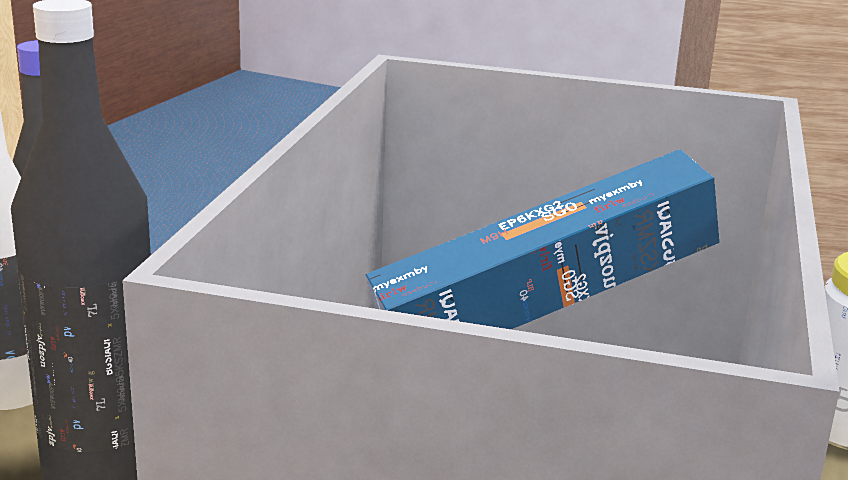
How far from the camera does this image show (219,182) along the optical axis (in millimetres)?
3599

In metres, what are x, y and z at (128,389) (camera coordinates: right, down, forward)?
(-0.176, 0.089, 0.692)

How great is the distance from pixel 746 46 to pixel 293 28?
284.0cm

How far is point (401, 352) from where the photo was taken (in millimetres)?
487

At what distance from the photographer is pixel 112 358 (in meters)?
0.678

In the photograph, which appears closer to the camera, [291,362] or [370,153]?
[291,362]

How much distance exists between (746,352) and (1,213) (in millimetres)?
512

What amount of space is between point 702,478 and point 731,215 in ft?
1.289

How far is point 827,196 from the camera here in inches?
81.79

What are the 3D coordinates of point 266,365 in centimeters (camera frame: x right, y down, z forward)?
(-6.9, 5.5, 50.6)

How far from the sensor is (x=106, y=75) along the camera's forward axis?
398.4cm

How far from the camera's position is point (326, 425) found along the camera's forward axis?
511 millimetres

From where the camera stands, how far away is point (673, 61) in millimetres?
3968

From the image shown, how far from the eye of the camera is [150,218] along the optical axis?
332.6cm

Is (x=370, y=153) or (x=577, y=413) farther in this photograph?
(x=370, y=153)

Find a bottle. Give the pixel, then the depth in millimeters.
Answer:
(77,260), 646 millimeters

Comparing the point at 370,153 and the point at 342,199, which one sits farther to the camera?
the point at 370,153

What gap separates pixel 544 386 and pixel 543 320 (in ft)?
1.414
